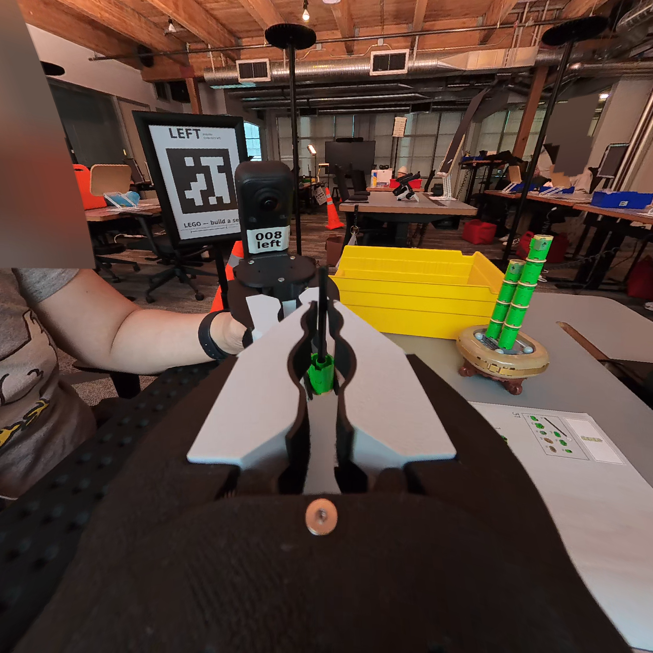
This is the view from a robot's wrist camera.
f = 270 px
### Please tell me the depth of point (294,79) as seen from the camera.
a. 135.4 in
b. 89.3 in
b. 89.3 in

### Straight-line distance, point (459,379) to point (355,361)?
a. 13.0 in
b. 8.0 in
a. 13.0 in

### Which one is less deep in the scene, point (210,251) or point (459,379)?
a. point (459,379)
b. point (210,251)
a. point (459,379)

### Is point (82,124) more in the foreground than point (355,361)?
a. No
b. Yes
a. No

